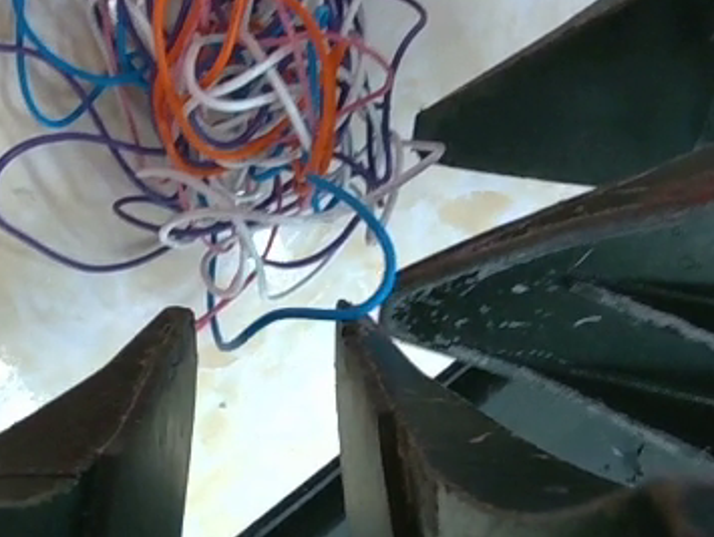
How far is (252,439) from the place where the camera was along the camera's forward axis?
0.240 m

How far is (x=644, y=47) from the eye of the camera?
0.175 metres

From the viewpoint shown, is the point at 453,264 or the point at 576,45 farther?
the point at 576,45

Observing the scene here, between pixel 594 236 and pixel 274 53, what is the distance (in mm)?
93

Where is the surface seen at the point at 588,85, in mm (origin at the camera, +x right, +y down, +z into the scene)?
(52, -42, 183)

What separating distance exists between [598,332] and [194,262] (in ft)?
0.380

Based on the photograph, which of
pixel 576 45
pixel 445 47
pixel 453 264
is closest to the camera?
pixel 453 264

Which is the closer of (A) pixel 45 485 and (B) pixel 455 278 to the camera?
(A) pixel 45 485

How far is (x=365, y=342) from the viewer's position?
12.7cm

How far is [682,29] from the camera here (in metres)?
0.172

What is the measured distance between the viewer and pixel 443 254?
0.144 metres

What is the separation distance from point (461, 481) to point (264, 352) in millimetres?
164

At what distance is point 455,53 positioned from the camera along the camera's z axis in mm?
248

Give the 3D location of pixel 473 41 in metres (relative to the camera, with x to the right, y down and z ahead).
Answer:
(0.036, -0.072, 0.251)

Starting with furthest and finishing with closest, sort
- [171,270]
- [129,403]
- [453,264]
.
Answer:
1. [171,270]
2. [453,264]
3. [129,403]

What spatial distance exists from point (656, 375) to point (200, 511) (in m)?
0.146

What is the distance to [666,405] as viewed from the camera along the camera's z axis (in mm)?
143

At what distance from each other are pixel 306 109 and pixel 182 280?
0.060m

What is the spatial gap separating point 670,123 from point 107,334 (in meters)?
0.148

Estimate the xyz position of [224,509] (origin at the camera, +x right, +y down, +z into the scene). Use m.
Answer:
(-0.041, 0.073, 0.240)

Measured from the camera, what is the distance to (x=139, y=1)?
0.190 m

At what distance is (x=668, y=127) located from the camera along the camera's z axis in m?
0.187

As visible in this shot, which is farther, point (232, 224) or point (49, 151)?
point (232, 224)
